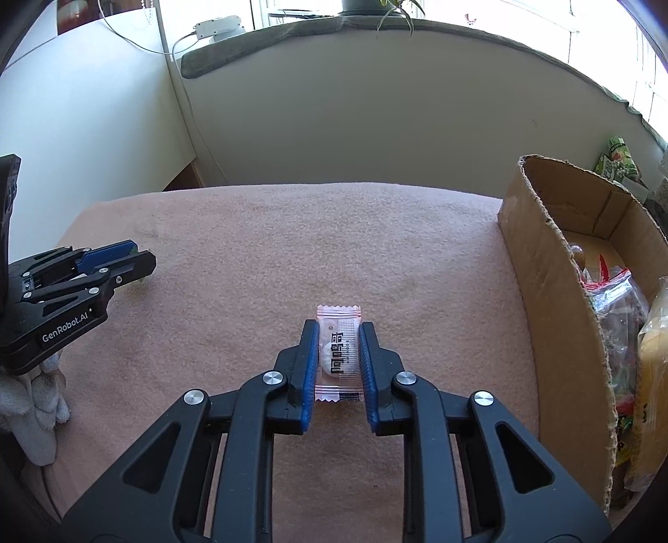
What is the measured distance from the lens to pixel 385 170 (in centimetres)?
60.2

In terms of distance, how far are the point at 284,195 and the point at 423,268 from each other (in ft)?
0.451

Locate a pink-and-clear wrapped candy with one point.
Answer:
(339, 355)

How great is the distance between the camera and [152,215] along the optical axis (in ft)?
0.765

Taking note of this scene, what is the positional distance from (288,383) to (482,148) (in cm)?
64.2

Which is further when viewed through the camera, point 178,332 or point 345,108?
point 345,108

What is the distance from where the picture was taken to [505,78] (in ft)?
1.156

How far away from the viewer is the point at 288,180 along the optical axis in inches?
26.24

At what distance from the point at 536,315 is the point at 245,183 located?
744 millimetres

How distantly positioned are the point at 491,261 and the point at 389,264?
2.91 inches

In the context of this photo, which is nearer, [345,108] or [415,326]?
[415,326]

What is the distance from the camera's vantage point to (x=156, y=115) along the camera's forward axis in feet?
1.496

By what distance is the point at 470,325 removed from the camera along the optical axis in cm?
12.9

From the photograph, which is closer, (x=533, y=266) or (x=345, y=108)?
(x=533, y=266)

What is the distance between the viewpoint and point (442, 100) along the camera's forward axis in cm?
44.0

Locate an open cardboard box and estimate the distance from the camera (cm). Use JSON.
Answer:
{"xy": [550, 292], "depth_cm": 9.4}

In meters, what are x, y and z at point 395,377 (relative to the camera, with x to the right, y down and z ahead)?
(0.020, 0.038, 0.079)

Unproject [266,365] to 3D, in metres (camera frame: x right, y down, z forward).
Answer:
(-0.037, 0.054, 0.127)

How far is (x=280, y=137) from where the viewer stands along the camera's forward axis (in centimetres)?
57.0
